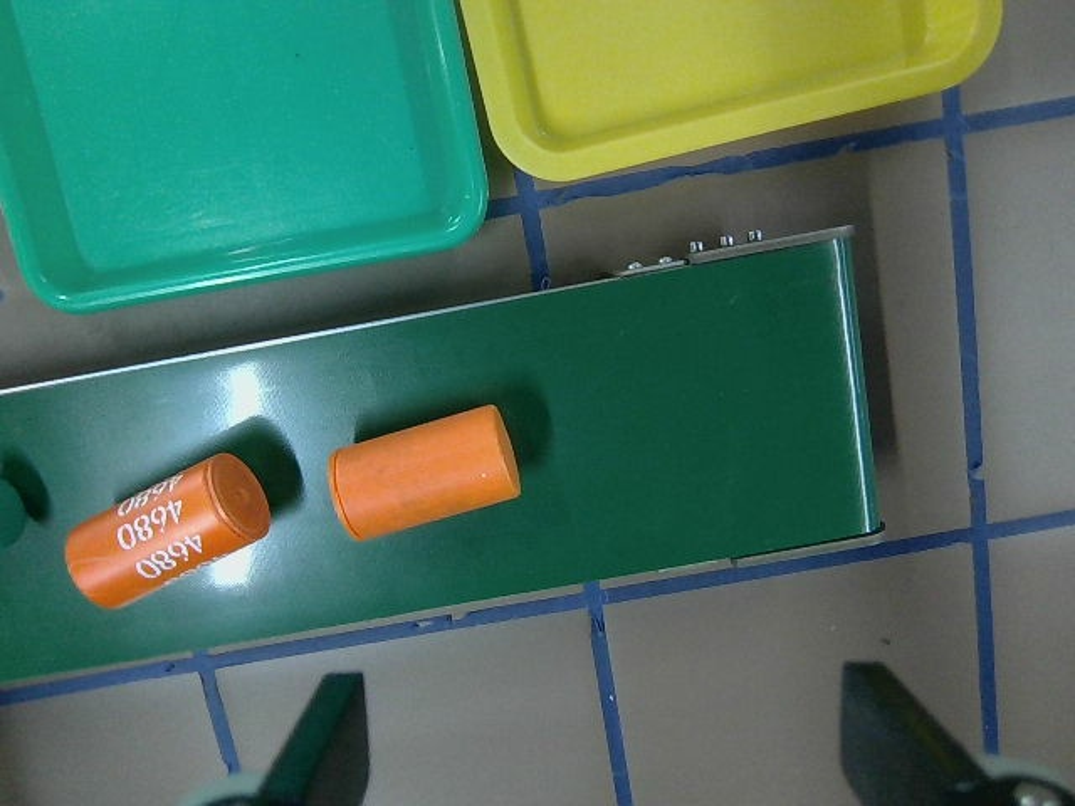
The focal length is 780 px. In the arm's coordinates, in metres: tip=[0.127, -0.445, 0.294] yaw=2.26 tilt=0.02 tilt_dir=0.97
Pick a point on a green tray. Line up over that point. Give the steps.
Green tray: pixel (681, 403)
Going straight down, the gripper lands at: (563, 459)
Gap right in the image: about 0.058 m
Gap up in the image: about 0.027 m
Image right, in the arm's axes = (cos(yaw), sin(yaw)) = (cos(2.26), sin(2.26)) = (-0.636, 0.772)
Image up, in the arm's axes = (-sin(yaw), cos(yaw)) = (-0.772, -0.636)
Move = gap right * image right + gap up * image up = 0.058 * (-0.636, 0.772) + 0.027 * (-0.772, -0.636) = (-0.058, 0.028) m
Target = tip + move = (0.127, -0.445) + (-0.058, 0.028) = (0.069, -0.417) m
Distance to move = sqrt((-0.058)^2 + 0.028^2) = 0.064 m
Already lined up (within 0.02 m)? 0.064 >= 0.02, so no
